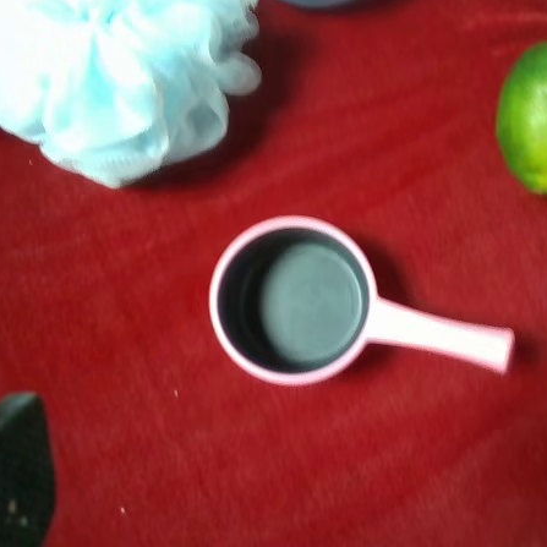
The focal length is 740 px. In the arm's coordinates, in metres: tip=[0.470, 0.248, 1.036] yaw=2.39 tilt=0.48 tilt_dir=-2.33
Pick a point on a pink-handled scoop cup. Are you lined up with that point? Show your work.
Pink-handled scoop cup: at (296, 305)
Where the gripper would land: (338, 355)
Error right in the image ≈ -0.024 m
Error up in the image ≈ 0.027 m
Image right, in the arm's axes = (cos(yaw), sin(yaw)) = (cos(2.39), sin(2.39)) = (-0.731, 0.683)
Image up, in the arm's axes = (-sin(yaw), cos(yaw)) = (-0.683, -0.731)
Move = error right × image right + error up × image up = -0.024 × (-0.731, 0.683) + 0.027 × (-0.683, -0.731) = (-0.001, -0.036) m
Target = tip + move = (0.470, 0.248) + (-0.001, -0.036) = (0.469, 0.212) m
Length of the move = √((-0.001)² + (-0.036)²) = 0.036 m
Lined up (within 0.02 m)? 0.036 ≥ 0.02, so no
